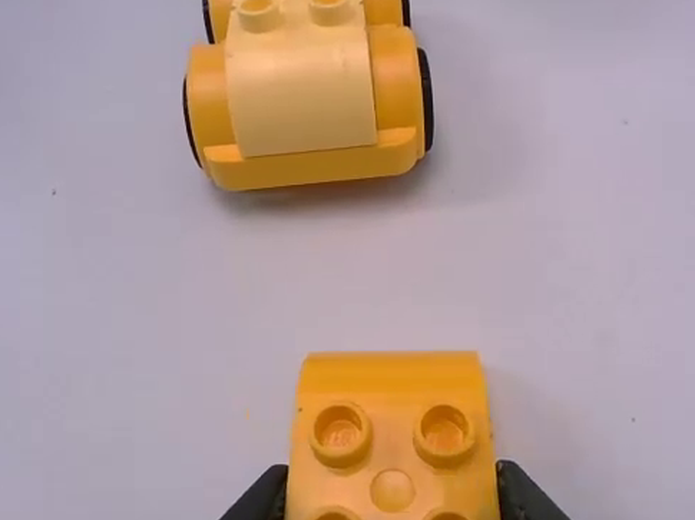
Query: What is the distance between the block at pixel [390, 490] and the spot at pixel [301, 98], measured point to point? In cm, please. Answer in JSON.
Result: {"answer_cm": 8.5}
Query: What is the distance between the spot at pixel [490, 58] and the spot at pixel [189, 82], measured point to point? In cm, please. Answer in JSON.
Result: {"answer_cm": 10.1}
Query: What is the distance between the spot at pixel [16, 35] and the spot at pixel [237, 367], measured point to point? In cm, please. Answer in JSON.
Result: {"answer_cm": 17.7}
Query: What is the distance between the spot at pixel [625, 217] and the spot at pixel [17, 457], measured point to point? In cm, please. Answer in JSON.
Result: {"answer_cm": 14.7}
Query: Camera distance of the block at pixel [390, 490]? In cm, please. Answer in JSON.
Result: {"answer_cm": 8.1}
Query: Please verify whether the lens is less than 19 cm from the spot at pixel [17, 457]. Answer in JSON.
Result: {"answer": true}
